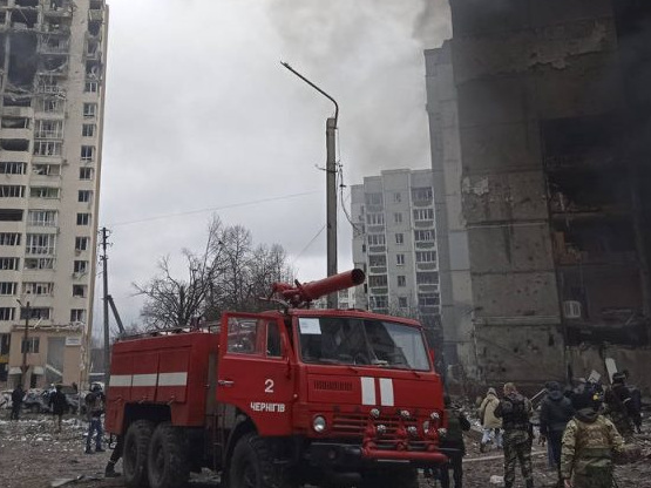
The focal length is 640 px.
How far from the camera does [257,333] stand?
7706mm

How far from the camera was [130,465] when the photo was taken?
9951 millimetres

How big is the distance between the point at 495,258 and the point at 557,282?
8.16 ft

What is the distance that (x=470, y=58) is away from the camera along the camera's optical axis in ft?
86.0

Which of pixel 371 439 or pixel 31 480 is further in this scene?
pixel 31 480

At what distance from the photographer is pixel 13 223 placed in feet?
197

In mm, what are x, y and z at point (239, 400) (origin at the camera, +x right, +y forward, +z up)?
(-1011, 7531, -1845)

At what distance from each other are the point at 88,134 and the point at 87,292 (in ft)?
54.8

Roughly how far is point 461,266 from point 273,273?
21.1 m

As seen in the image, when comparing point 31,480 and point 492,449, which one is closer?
point 31,480

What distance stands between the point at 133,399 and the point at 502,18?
22132mm

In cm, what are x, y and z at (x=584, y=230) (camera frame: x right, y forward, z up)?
(1089, 2740, 56)

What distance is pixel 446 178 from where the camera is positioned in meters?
57.0

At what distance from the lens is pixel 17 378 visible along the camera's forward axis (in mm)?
54850

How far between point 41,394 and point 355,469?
99.2 ft

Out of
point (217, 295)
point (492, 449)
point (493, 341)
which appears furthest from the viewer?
point (217, 295)

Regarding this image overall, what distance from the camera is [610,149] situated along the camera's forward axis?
26.1 metres

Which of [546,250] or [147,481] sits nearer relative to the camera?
[147,481]

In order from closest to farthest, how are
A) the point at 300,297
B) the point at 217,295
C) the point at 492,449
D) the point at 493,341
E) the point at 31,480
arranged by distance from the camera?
the point at 300,297
the point at 31,480
the point at 492,449
the point at 493,341
the point at 217,295

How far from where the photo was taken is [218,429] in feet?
27.2

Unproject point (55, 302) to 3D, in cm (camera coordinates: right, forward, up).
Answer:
(-2492, 5857, -537)

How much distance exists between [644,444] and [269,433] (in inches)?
403

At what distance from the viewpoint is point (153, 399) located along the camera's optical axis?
9543mm
